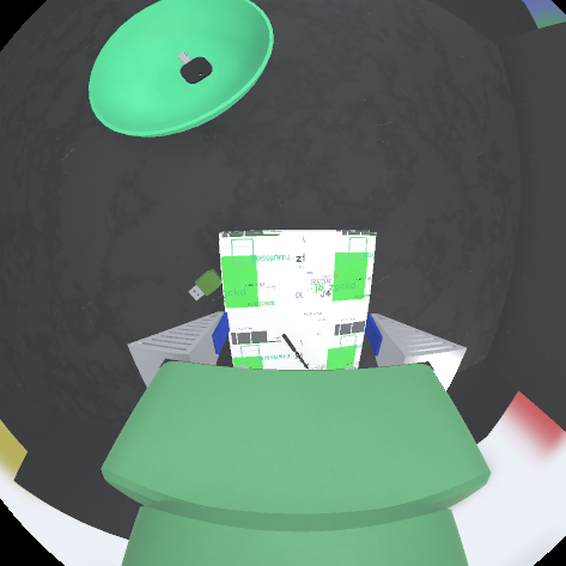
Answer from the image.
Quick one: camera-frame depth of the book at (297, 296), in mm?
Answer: 219 mm
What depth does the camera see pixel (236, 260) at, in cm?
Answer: 20.0 cm
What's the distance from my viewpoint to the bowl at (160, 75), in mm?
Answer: 138 mm
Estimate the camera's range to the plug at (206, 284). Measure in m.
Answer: 0.211 m
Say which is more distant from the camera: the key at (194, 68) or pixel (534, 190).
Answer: Pixel (534, 190)
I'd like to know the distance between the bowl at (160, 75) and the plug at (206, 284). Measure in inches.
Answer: 8.5 in
